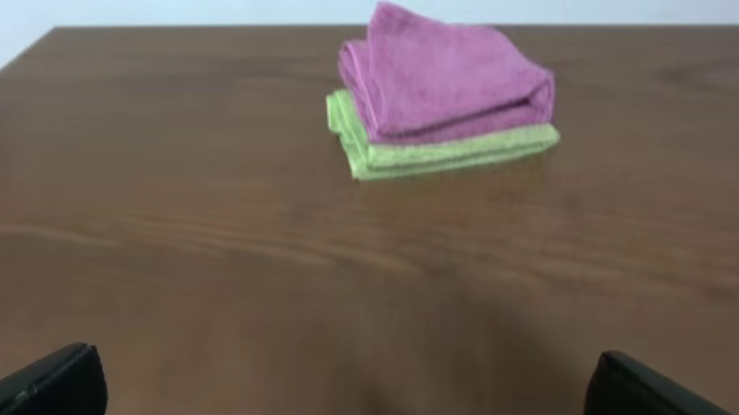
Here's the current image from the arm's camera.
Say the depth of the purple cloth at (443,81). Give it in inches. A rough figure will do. around 15 inches
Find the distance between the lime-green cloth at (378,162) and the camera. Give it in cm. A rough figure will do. around 39 centimetres
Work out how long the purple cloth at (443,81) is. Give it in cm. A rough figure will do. around 15 centimetres
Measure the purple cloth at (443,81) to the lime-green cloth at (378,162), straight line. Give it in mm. around 76 millimetres
